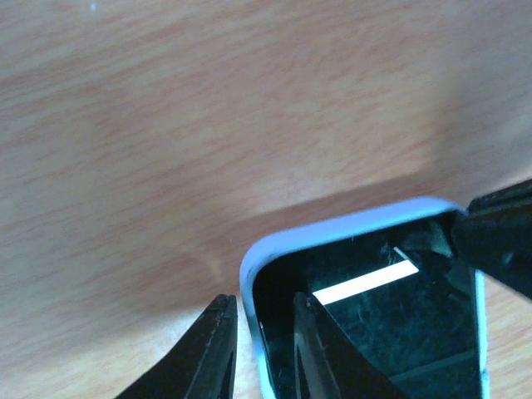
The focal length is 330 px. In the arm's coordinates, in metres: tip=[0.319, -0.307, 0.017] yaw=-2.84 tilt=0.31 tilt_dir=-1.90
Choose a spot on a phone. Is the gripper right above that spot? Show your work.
Phone: pixel (381, 266)
Where the gripper would land: (265, 312)
Gap right in the picture ≈ 0.035 m
Gap up in the picture ≈ 0.012 m
Picture right, in the arm's axes = (cos(yaw), sin(yaw)) = (cos(-2.84), sin(-2.84)) = (-0.955, -0.297)
Picture up, in the arm's axes = (-sin(yaw), cos(yaw)) = (0.297, -0.955)
Move = gap right × picture right + gap up × picture up = 0.035 × (-0.955, -0.297) + 0.012 × (0.297, -0.955) = (-0.030, -0.022) m
Target = tip + move = (0.319, -0.307) + (-0.030, -0.022) = (0.289, -0.329) m
Length of the move = √((-0.030)² + (-0.022)²) = 0.037 m
Lined up (within 0.02 m)? 0.037 ≥ 0.02, so no
